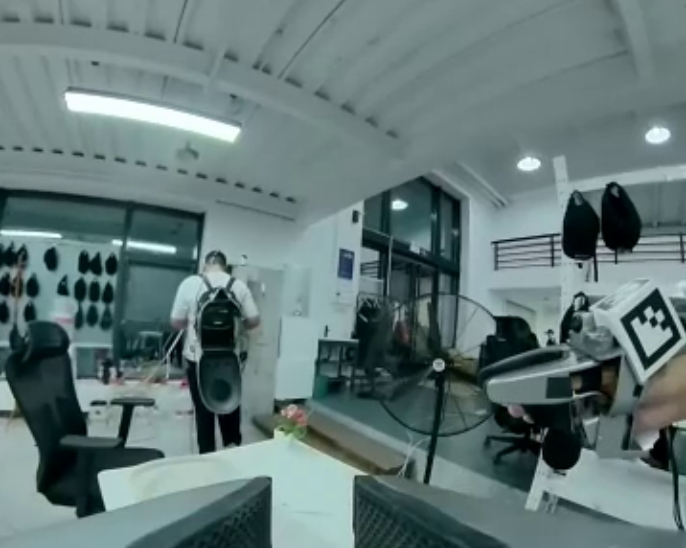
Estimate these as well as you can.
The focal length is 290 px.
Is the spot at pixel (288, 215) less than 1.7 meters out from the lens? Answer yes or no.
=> no
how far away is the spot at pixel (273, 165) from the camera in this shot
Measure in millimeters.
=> about 3139 millimeters
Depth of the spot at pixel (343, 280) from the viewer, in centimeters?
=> about 448.1 centimeters
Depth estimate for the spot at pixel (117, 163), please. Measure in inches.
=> about 108.8 inches
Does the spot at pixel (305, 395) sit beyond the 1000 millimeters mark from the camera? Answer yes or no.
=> yes
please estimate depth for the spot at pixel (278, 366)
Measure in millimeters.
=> about 3218 millimeters
